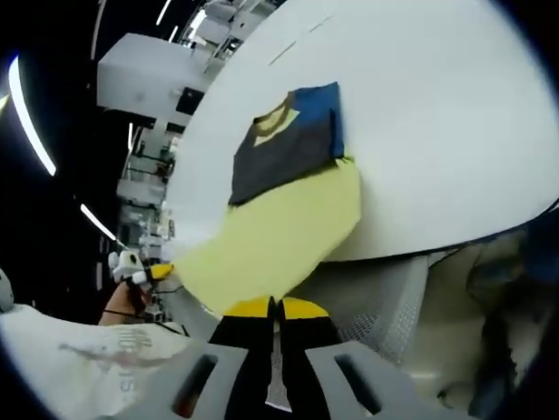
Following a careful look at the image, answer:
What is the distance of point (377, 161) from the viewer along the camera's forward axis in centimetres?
21.3

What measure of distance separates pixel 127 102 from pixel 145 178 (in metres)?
5.784

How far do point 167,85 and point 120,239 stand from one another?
665.2 centimetres

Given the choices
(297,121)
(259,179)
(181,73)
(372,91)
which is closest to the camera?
(372,91)

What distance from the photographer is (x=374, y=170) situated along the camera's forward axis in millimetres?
215

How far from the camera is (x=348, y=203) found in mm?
215

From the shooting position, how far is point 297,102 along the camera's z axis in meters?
0.335

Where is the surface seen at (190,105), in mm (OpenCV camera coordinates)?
(-1310, -1545, 2321)

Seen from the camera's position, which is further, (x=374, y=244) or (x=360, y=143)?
(x=360, y=143)

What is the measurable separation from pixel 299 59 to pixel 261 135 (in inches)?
9.09

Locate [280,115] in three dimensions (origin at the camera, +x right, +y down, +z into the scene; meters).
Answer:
(0.004, -0.199, 0.373)

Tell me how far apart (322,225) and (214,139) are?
0.662 m

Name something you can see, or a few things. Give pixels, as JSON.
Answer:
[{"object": "yellow-and-dark cloth garment", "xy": [279, 222]}]

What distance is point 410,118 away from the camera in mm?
178

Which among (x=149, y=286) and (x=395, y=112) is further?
(x=149, y=286)

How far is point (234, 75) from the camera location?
0.737 metres

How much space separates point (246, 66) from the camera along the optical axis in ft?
2.095

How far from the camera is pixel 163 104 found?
244.3 centimetres
